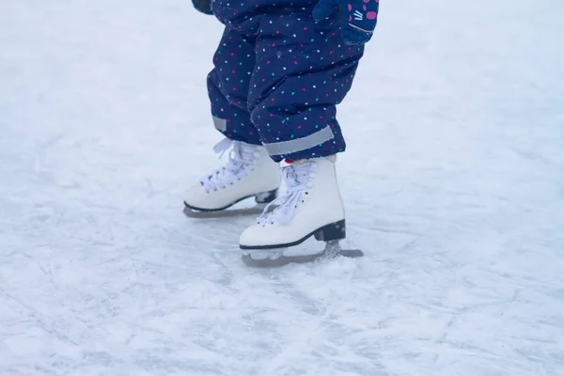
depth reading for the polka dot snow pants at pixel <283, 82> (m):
1.93
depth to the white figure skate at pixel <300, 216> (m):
2.00
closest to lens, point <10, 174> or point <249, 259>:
point <249, 259>
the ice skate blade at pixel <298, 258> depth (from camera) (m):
2.03
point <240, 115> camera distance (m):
2.15
